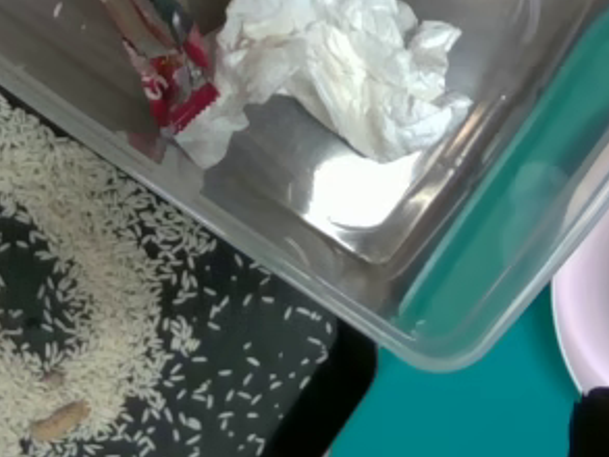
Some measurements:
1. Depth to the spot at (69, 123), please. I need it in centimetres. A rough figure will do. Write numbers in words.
Twenty centimetres
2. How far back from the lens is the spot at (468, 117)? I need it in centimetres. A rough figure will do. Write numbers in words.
Thirty-one centimetres
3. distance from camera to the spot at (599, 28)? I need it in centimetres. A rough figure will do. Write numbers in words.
Thirty centimetres
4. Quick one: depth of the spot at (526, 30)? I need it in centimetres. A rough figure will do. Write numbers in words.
Thirty-one centimetres
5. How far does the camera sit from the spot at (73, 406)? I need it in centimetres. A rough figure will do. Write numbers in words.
Thirty-two centimetres
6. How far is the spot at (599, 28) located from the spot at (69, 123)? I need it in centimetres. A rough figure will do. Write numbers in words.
Twenty-three centimetres
